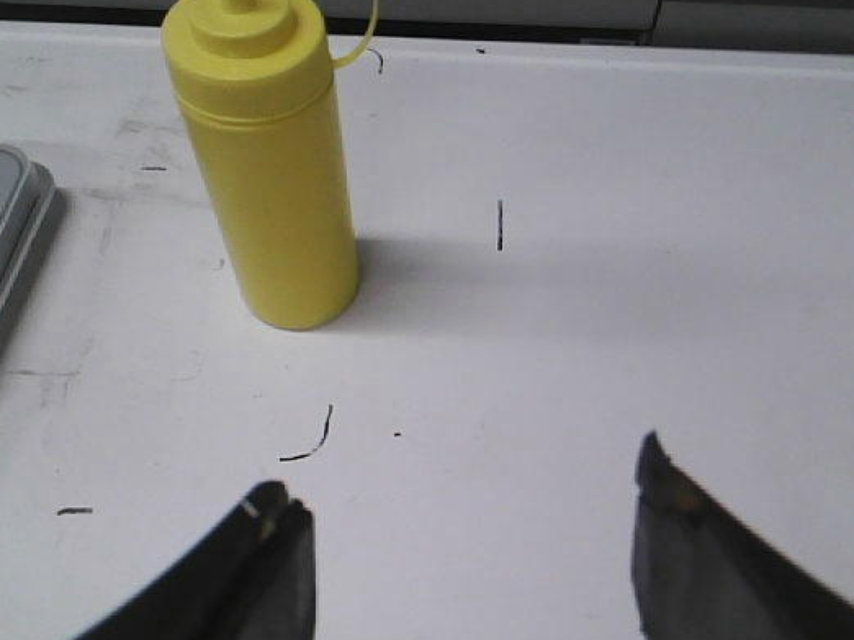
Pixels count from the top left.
Query: For alignment with the bottle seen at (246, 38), how should the TCP move across and up or down in its own frame? (in cm)
Result: 7.7 centimetres to the left and 6.1 centimetres up in the gripper's frame.
Query: Forward distance along the gripper's pointing direction, fingertips to the bottle? (in cm)
Result: Approx. 20.2 centimetres.
